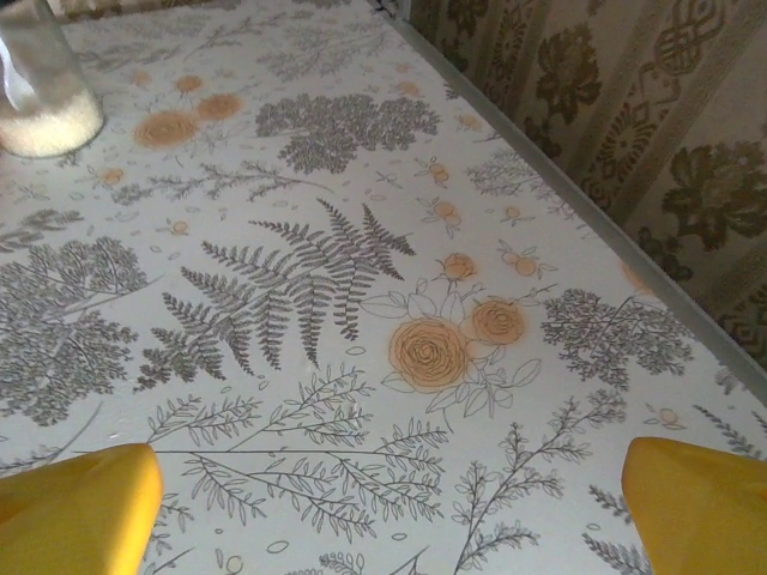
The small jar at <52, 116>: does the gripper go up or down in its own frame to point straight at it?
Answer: up
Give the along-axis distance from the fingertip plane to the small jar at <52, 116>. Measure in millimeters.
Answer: 231
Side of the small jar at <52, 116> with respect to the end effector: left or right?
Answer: left
